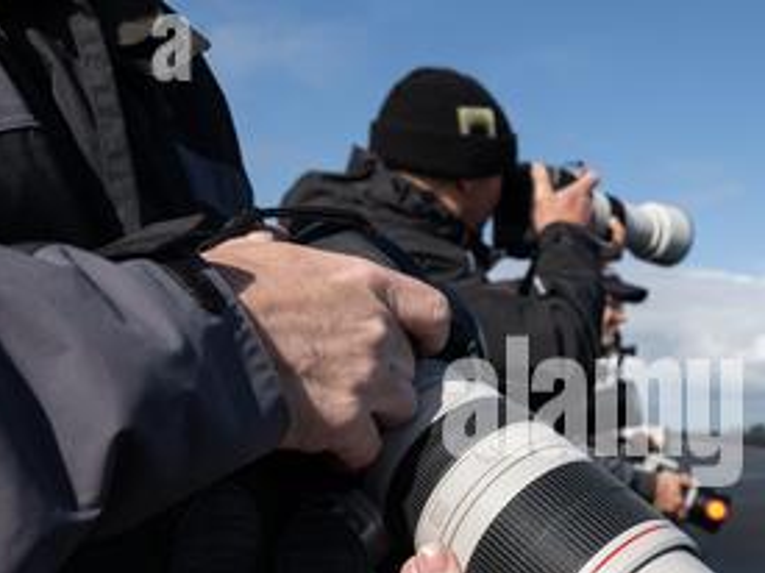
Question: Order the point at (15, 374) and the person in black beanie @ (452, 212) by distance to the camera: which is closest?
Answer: point at (15, 374)

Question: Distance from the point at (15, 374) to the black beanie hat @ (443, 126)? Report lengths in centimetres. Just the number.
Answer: 140.9

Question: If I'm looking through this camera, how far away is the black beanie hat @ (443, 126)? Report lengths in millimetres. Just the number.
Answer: 2769

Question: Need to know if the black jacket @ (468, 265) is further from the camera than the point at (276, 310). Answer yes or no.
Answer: Yes

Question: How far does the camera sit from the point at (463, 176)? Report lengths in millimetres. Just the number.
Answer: 2770

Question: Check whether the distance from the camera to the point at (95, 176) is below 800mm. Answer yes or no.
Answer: No

